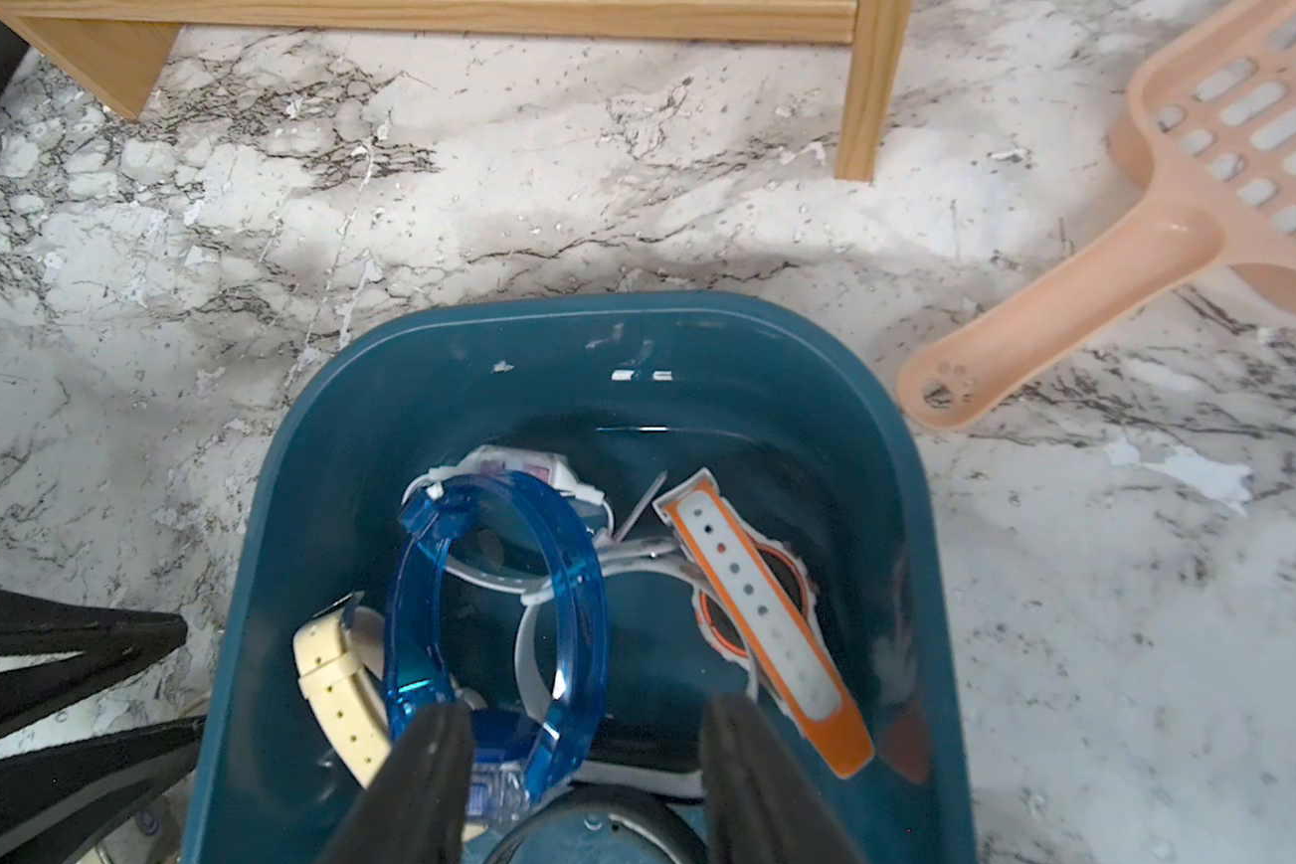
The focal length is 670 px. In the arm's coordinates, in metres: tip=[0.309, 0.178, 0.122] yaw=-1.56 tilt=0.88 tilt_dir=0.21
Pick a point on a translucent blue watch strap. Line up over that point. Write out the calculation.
Translucent blue watch strap: pixel (530, 753)
Where the gripper would land: (660, 701)
Offset right in the image ≈ -0.026 m
Offset up in the image ≈ -0.009 m
Image right, in the arm's axes = (cos(yaw), sin(yaw)) = (cos(-1.56), sin(-1.56)) = (0.011, -1.000)
Image up, in the arm's axes = (-sin(yaw), cos(yaw)) = (1.000, 0.011)
Move = offset right * image right + offset up * image up = -0.026 * (0.011, -1.000) + (-0.009) * (1.000, 0.011) = (-0.009, 0.026) m
Target = tip + move = (0.309, 0.178) + (-0.009, 0.026) = (0.300, 0.204) m
Length of the move = sqrt((-0.009)^2 + 0.026^2) = 0.028 m
Lined up already (within 0.02 m)? 0.028 >= 0.02, so no
